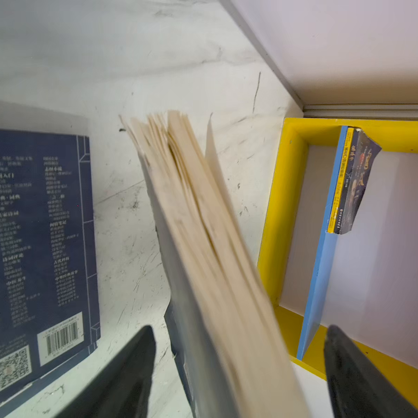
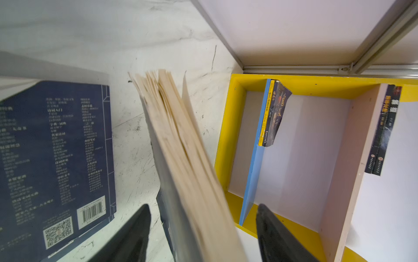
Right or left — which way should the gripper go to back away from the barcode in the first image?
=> Right
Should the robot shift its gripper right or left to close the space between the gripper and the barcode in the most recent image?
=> Left
